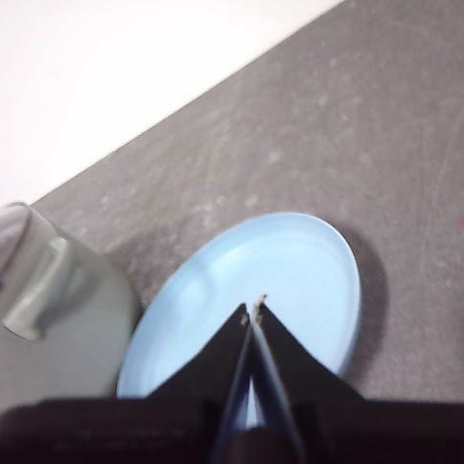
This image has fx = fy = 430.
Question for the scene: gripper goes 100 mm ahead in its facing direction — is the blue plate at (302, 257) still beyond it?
yes
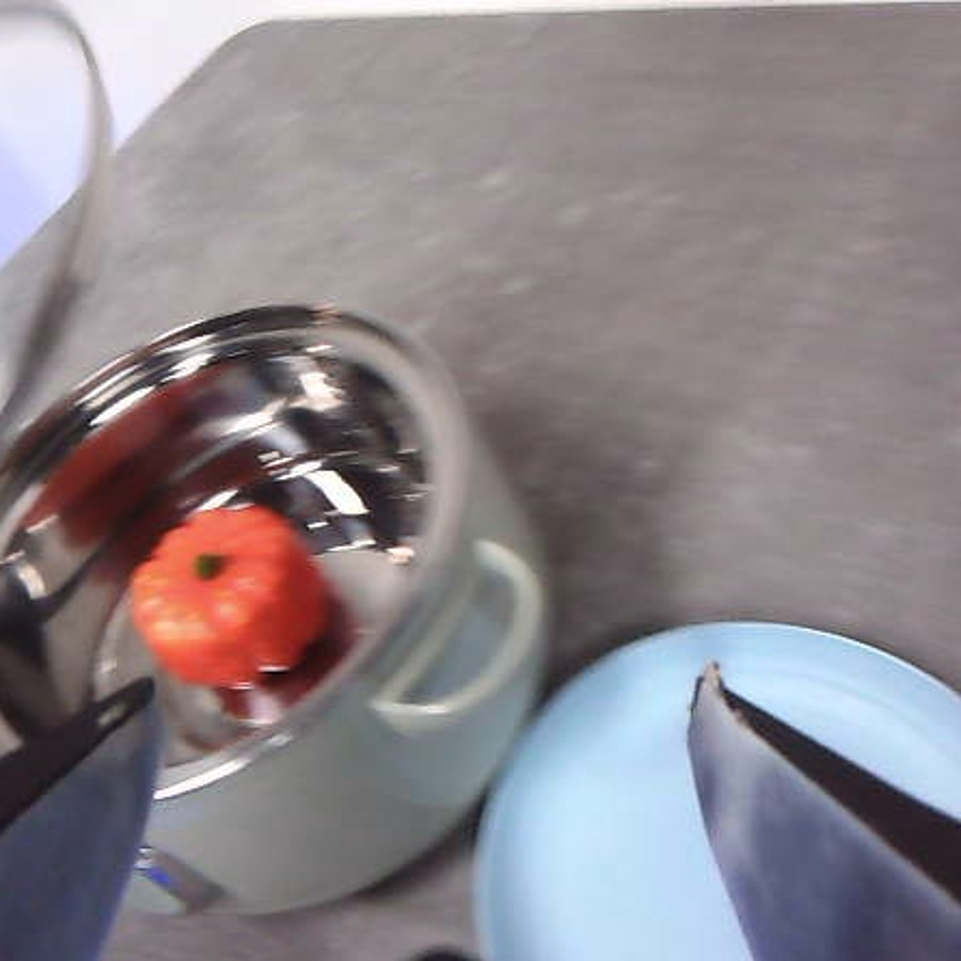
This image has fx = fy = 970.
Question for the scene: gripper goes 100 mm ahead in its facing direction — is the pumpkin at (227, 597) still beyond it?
yes
